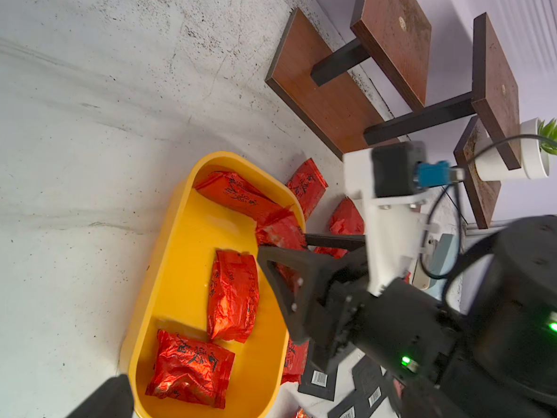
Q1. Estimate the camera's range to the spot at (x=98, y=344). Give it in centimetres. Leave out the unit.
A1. 28

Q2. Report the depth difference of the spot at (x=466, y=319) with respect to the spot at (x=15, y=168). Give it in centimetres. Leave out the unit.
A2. -9

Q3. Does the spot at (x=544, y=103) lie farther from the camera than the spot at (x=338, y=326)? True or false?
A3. True.

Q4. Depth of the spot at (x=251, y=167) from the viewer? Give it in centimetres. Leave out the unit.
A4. 34

